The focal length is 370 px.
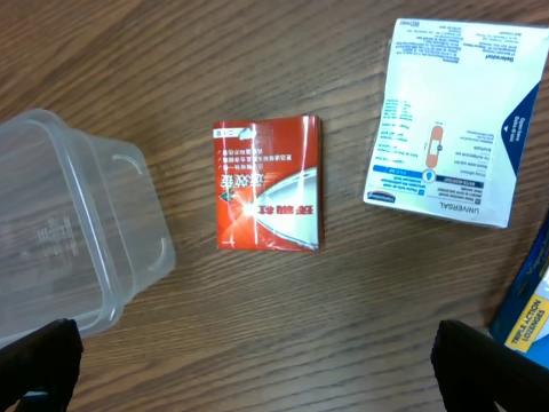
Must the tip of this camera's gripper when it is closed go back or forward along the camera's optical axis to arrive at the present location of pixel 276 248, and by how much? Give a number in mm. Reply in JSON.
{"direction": "forward", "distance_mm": 153}

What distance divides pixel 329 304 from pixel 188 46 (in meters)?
0.222

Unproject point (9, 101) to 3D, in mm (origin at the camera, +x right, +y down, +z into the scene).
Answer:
(-242, -96, 322)

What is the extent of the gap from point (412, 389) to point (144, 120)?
0.284 meters

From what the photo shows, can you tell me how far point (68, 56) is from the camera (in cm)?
30.5

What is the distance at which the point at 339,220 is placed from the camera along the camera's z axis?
0.878ft

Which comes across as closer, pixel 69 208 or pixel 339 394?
pixel 339 394

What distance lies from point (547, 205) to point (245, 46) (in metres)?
0.226

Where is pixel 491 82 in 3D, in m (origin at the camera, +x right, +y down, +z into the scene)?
(0.118, -0.067, 0.208)

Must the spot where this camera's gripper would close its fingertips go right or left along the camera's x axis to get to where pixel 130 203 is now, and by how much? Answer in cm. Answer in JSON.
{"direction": "left", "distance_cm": 9.3}

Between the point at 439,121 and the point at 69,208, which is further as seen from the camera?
the point at 69,208

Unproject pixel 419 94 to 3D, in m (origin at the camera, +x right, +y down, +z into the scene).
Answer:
(0.081, -0.063, 0.213)

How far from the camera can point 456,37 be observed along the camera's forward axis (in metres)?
0.208

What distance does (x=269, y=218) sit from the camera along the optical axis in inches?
9.68

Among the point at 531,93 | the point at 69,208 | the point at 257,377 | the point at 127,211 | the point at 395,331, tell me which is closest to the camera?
the point at 531,93

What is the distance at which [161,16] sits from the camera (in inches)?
11.16

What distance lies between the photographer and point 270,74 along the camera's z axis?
0.882 feet

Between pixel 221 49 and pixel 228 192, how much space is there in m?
0.112

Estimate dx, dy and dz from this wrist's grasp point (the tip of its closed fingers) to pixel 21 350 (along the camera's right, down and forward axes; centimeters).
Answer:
(-4.4, -0.6, -2.4)

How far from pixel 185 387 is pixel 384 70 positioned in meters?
0.290

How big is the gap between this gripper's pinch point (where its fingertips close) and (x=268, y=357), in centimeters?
21.1

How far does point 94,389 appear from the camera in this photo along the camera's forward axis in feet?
1.076

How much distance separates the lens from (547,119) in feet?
0.771

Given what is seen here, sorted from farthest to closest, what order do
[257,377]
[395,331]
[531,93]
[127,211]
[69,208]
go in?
[69,208] > [257,377] > [395,331] > [127,211] > [531,93]

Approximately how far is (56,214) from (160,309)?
5.04 inches

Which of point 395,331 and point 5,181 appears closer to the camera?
point 395,331

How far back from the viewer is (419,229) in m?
0.256
